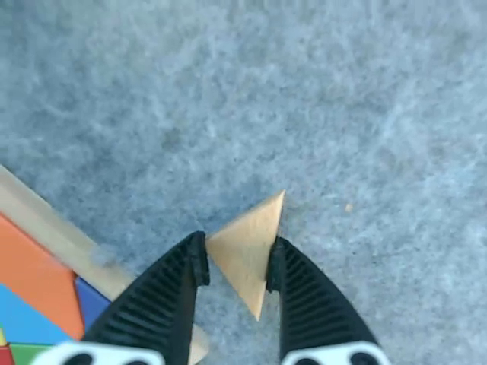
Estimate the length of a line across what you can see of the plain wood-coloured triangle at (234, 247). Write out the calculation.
Physical span ≈ 2.2 cm
Opposite edges: (206, 242), (268, 255)
Span in the image = √((268 - 206)² + (255 - 242)²) = 63 px
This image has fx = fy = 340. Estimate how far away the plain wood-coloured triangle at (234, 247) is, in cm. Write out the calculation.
Depth = focal length · physical span / span in the image = 340 · 2.2 / 63 = 11.9 cm
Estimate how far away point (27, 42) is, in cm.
11.6
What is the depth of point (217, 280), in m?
0.135
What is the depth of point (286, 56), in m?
0.109
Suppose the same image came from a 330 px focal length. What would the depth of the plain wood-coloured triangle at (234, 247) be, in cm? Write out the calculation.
Depth = focal length · physical span / span in the image = 330 · 2.2 / 63 = 11.5 cm
